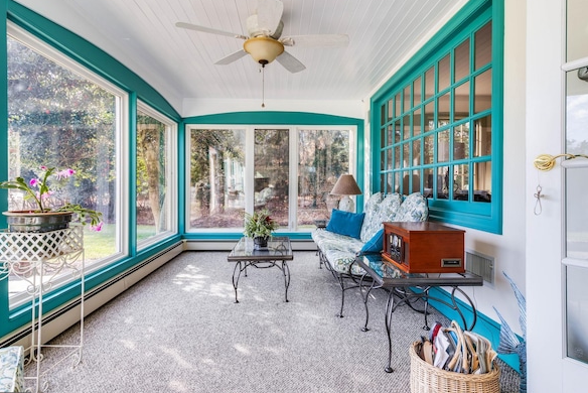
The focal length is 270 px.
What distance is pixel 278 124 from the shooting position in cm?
502

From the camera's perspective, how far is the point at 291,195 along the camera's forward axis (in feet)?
16.7

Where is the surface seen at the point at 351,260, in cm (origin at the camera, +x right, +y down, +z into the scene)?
(53, 60, 253)

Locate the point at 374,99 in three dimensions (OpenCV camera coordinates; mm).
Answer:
(1258, -1536, 4359)

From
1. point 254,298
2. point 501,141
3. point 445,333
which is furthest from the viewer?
point 254,298

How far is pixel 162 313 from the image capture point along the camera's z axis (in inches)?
94.9

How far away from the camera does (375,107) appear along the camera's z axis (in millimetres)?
4441

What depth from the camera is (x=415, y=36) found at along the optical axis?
2.85 m

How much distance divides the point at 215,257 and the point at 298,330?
8.76ft

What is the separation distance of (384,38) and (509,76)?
1419 millimetres

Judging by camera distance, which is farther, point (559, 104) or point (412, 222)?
point (412, 222)

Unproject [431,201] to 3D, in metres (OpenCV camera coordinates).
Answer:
(1.42, 0.05, 2.86)

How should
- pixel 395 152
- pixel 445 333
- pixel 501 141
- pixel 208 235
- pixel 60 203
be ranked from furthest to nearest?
pixel 208 235 > pixel 395 152 > pixel 60 203 > pixel 501 141 > pixel 445 333

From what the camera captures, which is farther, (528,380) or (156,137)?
(156,137)

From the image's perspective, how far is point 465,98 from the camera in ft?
7.84

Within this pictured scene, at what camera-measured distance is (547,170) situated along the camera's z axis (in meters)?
1.30

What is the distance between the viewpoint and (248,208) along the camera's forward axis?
5.01 metres

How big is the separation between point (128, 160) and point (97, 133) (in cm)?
48

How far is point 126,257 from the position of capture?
308 centimetres

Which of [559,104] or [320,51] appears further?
[320,51]

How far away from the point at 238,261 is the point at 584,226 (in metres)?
2.40

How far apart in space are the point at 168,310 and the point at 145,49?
2.83 metres

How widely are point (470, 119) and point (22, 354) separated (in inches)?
122
